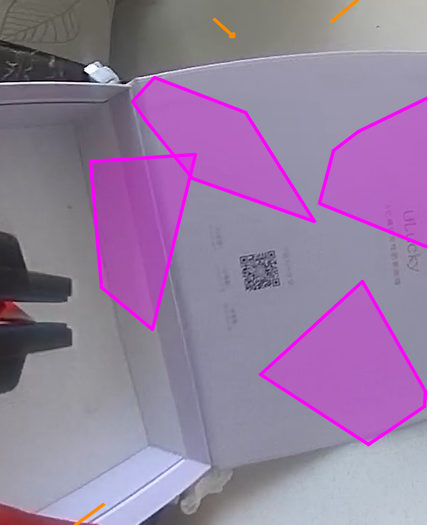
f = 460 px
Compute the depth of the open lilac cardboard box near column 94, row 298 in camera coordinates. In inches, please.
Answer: ~10.4 inches
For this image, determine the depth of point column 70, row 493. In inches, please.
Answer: ~9.2 inches
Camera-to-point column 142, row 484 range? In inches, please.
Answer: ~9.4 inches
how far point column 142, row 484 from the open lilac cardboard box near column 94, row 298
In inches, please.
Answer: ~4.5 inches
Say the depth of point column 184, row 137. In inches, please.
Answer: ~9.0 inches
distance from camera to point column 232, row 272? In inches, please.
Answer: ~9.3 inches
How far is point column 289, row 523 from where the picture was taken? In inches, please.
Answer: ~9.4 inches
